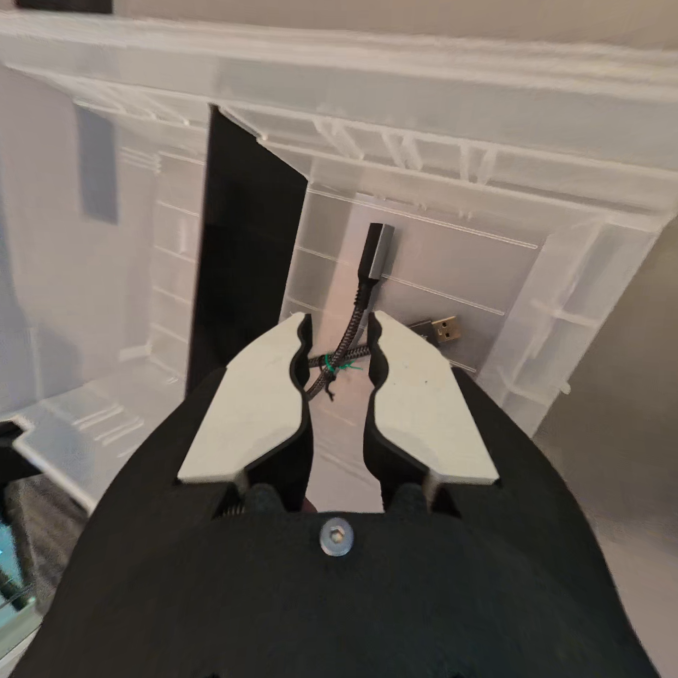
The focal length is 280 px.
Where along the depth axis is pixel (428, 132), counting from the camera? (in m) Leave out the unit.
Answer:
0.079
What is the Euclidean distance between pixel (428, 132) and pixel (69, 458)? (in m) Leave out the unit.
Answer:
0.248
Pixel (631, 616) closer than pixel (489, 34)?
Answer:
No
What's the distance to pixel (69, 458) from the camera position? (in m) Leave out the unit.
Answer:
0.173
Could you estimate how far pixel (191, 232) is from the camera? (in m) Leave out the unit.
Answer:
0.217
How far into the scene is pixel (246, 29), counting from the camera? (in m) Leave out the unit.
Answer:
0.070
I want to know how far pixel (470, 414) is from the camera. (in m) Leave out the unit.
Answer:
0.076
